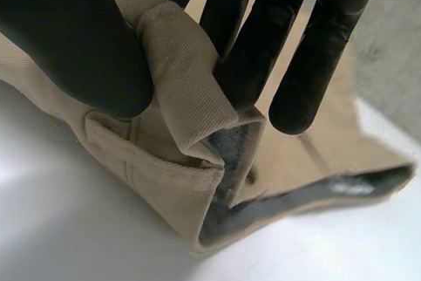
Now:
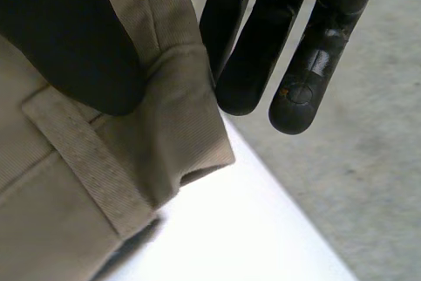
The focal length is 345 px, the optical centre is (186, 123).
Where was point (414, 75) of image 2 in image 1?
out of view
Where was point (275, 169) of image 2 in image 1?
[409, 129]
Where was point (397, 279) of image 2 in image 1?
out of view
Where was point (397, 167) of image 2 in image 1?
out of view
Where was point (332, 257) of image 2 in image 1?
out of view
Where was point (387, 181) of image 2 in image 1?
out of view
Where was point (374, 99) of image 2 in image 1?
out of view
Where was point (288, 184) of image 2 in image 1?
out of view
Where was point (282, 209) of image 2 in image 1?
out of view
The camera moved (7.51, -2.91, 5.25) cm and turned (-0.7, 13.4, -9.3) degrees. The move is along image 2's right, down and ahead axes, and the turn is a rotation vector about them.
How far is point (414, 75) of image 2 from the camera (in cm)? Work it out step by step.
Match in image 1: out of view, so can't triangulate
Depth: about 50.1 cm
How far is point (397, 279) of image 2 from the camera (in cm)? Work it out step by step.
Match in image 1: out of view, so can't triangulate
Depth: about 55.7 cm
